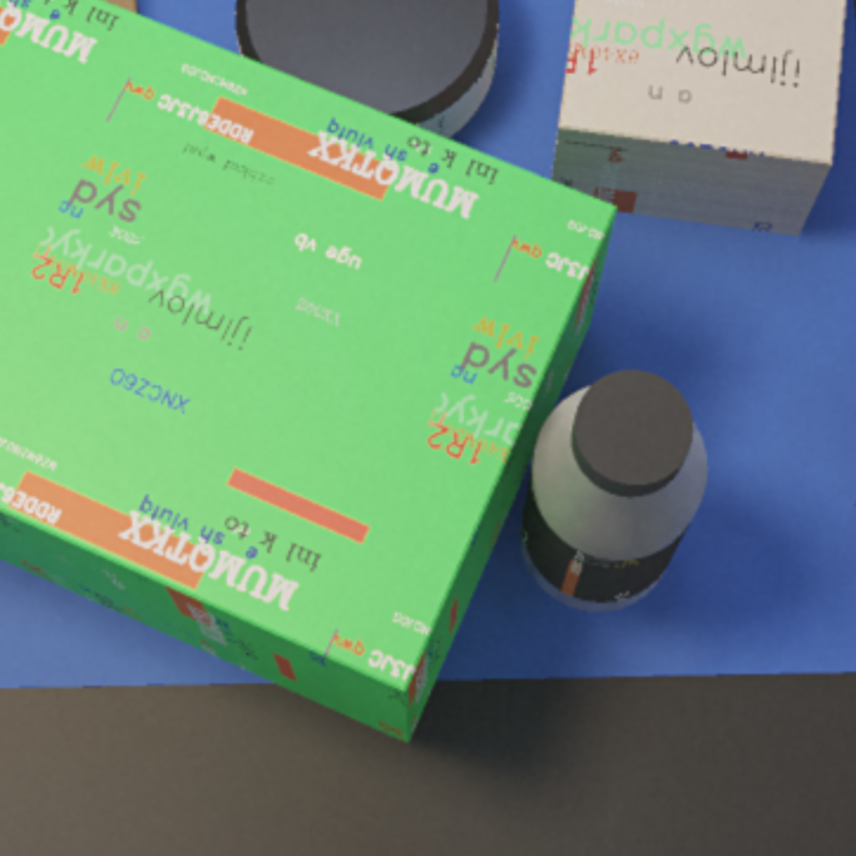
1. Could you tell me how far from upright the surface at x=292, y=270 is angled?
approx. 90 deg
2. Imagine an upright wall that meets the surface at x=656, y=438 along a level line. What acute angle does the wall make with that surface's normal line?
approx. 0 deg
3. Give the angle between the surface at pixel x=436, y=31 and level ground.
approx. 0 deg
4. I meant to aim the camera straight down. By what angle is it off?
approx. 15 deg
